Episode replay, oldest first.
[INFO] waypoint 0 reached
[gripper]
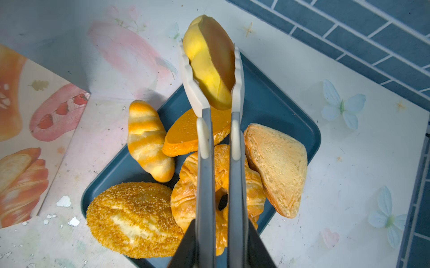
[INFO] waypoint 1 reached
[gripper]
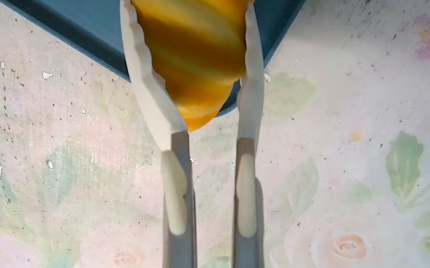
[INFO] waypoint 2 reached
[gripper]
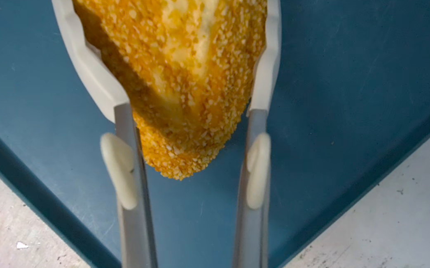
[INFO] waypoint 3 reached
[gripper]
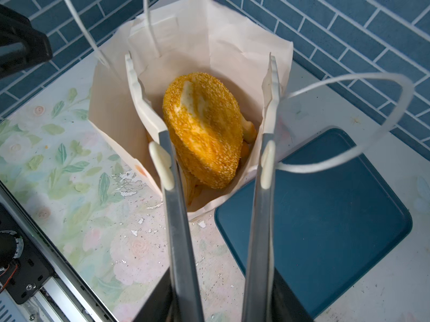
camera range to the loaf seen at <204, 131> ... 18.5 centimeters
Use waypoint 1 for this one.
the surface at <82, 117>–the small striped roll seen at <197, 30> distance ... 13.4 centimeters
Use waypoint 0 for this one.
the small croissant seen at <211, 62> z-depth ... 11.5 centimeters
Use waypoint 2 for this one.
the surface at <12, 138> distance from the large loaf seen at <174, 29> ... 12.0 centimeters
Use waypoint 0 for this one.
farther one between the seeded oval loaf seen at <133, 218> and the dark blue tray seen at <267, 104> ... the dark blue tray
